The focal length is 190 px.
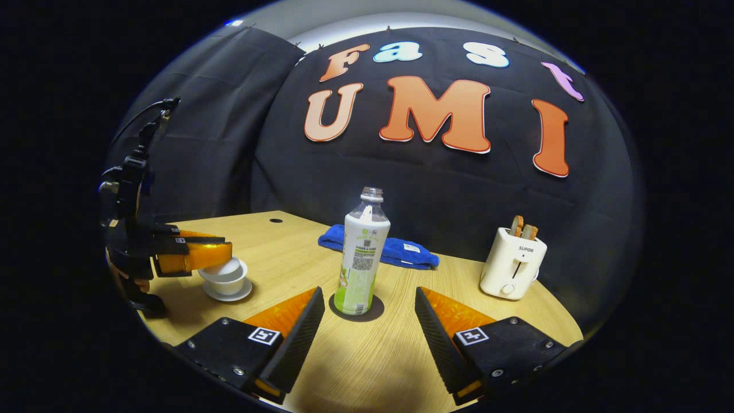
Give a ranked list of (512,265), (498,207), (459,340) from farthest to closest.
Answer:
(498,207) > (512,265) > (459,340)

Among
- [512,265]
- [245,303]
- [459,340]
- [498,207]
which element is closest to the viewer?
[459,340]

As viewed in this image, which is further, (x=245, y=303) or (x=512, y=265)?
(x=512, y=265)

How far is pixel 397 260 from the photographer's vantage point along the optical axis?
0.481 metres

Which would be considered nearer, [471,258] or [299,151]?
[471,258]

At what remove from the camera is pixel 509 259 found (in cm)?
29.0

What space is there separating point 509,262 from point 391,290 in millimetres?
269

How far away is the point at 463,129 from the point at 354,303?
0.573m

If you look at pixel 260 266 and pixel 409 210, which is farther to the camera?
pixel 409 210

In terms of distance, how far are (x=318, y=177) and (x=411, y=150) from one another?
14.81 inches

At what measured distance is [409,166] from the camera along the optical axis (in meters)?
0.558

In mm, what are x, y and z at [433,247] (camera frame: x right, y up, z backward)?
(217, -153, -566)

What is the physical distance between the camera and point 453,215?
20.62 inches

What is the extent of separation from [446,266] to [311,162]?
0.659m

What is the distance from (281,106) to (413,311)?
1.171 metres

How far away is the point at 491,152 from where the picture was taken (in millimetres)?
436

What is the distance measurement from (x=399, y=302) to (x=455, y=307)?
25.0cm

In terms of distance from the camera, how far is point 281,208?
2.723ft

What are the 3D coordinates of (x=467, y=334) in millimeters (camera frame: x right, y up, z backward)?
(49, -71, -59)

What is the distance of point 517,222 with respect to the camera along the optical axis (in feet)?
1.153

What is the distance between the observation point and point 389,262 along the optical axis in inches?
18.80

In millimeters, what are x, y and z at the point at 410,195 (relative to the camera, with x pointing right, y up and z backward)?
(136, 39, -571)

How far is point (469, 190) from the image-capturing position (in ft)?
1.606
